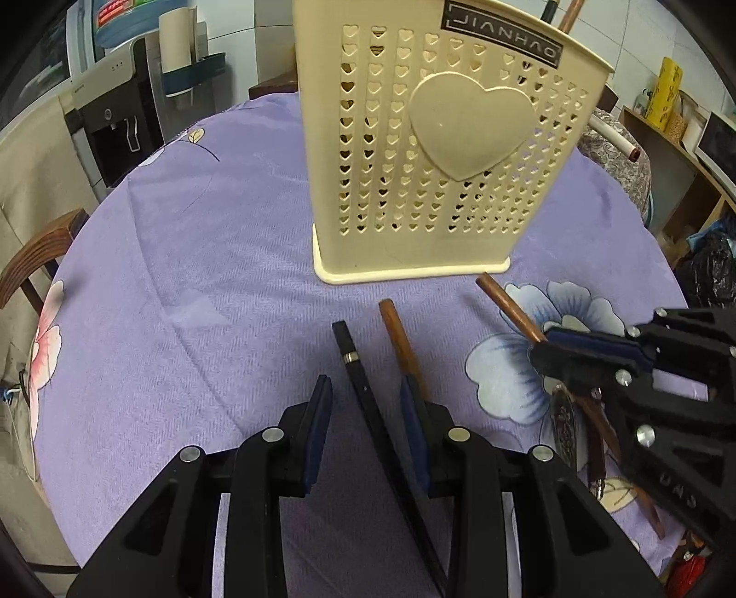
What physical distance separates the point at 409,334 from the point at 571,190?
30.4cm

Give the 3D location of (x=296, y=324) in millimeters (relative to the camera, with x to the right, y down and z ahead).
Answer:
(-38, 8, 147)

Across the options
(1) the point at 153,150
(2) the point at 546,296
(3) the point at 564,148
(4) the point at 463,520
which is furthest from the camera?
(1) the point at 153,150

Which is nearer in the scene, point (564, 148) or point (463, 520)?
point (463, 520)

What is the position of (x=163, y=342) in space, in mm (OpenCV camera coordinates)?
(-120, 19, 133)

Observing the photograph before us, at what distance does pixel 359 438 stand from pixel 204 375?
0.09 m

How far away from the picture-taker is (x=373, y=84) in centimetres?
7.4

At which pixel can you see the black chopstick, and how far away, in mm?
(363, 390), 126 mm

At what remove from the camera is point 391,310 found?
0.15 metres

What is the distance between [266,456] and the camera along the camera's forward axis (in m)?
0.07

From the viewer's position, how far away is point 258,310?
5.92 inches

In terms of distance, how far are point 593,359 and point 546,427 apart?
5.6 cm

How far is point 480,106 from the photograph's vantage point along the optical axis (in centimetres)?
8.1

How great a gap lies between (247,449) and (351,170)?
107 millimetres

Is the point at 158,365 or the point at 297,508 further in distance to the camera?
the point at 158,365

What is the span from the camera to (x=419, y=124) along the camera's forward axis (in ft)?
0.29

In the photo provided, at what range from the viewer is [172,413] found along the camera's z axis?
112 millimetres

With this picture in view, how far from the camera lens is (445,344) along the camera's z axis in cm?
14.7
